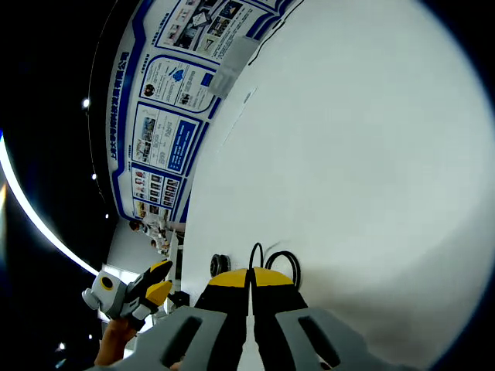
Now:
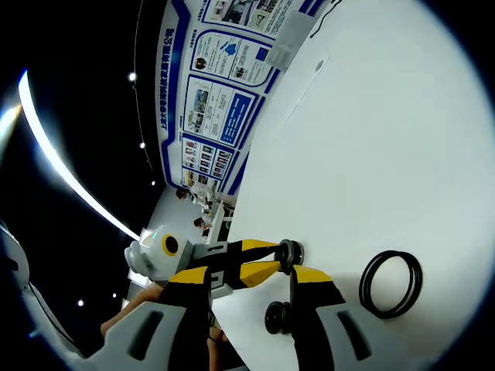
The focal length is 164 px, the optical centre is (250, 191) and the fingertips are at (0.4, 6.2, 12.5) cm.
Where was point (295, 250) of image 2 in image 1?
[222, 262]
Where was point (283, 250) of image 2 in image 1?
[214, 263]
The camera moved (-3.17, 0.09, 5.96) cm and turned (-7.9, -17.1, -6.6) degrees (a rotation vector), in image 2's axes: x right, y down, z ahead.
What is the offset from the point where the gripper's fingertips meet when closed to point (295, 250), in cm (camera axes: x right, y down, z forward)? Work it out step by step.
Match in image 1: (222, 262)
Lens distortion: too large to triangulate
Depth by eye ≈ 17.1 cm
Right of the camera ≈ 5.0 cm
Down from the camera ≈ 6.7 cm
Offset = (right, down, depth) - fingertips = (5.0, 6.7, 17.1) - (0.4, 6.2, 12.5) = (4.6, 0.5, 4.6) cm
Would the fingertips close on that exact spot? no
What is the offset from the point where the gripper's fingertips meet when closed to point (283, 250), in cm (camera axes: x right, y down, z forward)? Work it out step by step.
Match in image 1: (214, 263)
Lens distortion: too large to triangulate
Depth by eye ≈ 18.2 cm
Right of the camera ≈ 3.9 cm
Down from the camera ≈ 7.0 cm
Offset = (right, down, depth) - fingertips = (3.9, 7.0, 18.2) - (0.4, 6.2, 12.5) = (3.5, 0.8, 5.7) cm
Would the fingertips close on that exact spot? no
